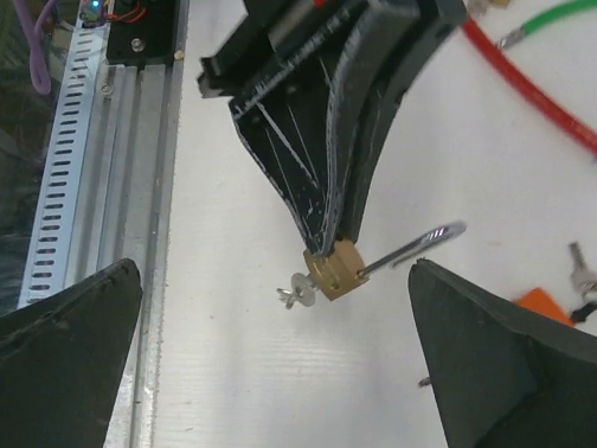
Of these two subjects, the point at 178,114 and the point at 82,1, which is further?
the point at 82,1

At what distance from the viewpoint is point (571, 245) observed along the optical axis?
14.61 inches

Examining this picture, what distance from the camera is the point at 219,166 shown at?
0.413 metres

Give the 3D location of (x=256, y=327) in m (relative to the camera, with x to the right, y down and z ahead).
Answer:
(-0.033, 0.082, 0.363)

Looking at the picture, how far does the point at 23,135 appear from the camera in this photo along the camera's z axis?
443 mm

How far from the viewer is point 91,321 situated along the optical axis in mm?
110

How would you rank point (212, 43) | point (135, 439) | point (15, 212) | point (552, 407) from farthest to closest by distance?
point (212, 43)
point (15, 212)
point (135, 439)
point (552, 407)

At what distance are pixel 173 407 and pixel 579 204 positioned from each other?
361 millimetres

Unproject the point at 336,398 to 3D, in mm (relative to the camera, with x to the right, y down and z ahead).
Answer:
(28, 129, 343)

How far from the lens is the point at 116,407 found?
0.352m

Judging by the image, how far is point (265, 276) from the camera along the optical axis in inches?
14.83

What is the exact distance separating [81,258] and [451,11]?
1.141ft

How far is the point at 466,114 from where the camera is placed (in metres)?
0.417

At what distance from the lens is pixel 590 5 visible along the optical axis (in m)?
0.446

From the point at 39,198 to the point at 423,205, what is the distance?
345 mm

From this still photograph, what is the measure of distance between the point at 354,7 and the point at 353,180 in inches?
3.20

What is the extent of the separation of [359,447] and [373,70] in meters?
0.268

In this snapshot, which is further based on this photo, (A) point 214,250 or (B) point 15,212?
(B) point 15,212

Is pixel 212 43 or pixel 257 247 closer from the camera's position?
pixel 257 247

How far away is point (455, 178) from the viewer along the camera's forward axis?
397 mm

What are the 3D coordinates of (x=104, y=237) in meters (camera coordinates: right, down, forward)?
(-0.171, 0.012, 0.399)

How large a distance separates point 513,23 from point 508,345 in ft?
1.485

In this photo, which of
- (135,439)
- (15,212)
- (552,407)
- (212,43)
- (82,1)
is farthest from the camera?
(82,1)
